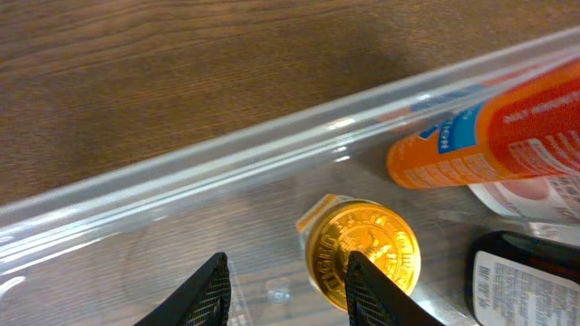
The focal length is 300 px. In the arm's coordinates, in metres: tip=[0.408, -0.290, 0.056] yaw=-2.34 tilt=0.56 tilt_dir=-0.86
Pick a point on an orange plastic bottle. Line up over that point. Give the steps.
Orange plastic bottle: pixel (510, 139)
Going straight down, the gripper lands at: (282, 239)
Gap right in the image ≈ 0.059 m
Gap up in the image ≈ 0.039 m
Image right, in the arm's axes = (cos(yaw), sin(yaw)) = (cos(-2.34), sin(-2.34)) = (-0.696, -0.718)
Image up, in the arm's axes = (-sin(yaw), cos(yaw)) = (0.718, -0.696)
Move = gap right × image right + gap up × image up = 0.059 × (-0.696, -0.718) + 0.039 × (0.718, -0.696) = (-0.013, -0.070) m
Goal = tip + move = (0.408, -0.290) + (-0.013, -0.070) = (0.395, -0.360) m
Length of the move = √((-0.013)² + (-0.070)²) = 0.071 m
Lined up before moving (within 0.02 m)? 0.071 ≥ 0.02, so no
